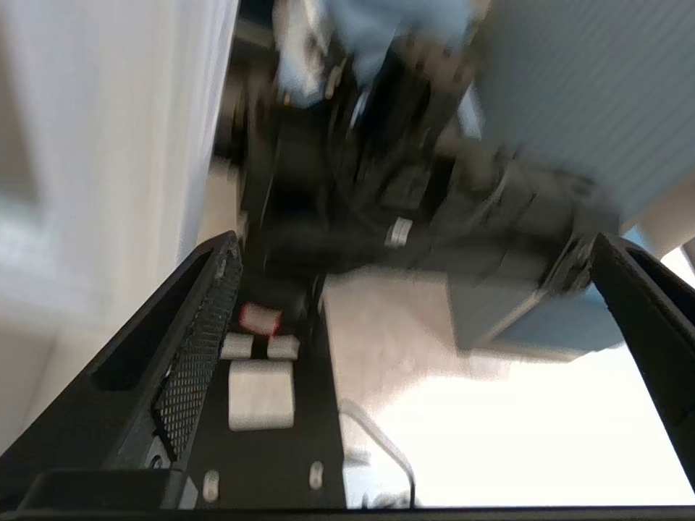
Work out how far the spot at pixel (218, 450) is from the camera's viewpoint. Use m.
=> 0.419 m
Give me the depth of the spot at pixel (231, 478). Use m.
=> 0.411 m
What's the camera's distance to the spot at pixel (275, 348) (m)?
=> 0.496 m
Would you say the spot at pixel (255, 375) sits under 1 m away from the camera? Return a boolean.
=> True
